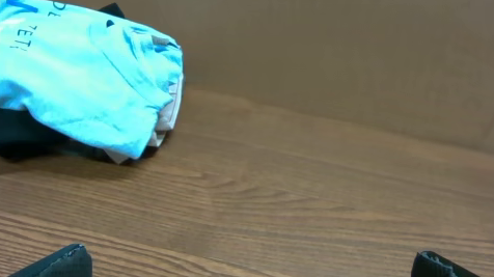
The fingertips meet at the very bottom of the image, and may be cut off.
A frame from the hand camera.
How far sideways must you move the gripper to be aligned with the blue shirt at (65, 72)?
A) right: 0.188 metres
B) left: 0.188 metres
B) left: 0.188 metres
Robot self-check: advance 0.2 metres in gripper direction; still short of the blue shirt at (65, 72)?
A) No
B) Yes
B) Yes
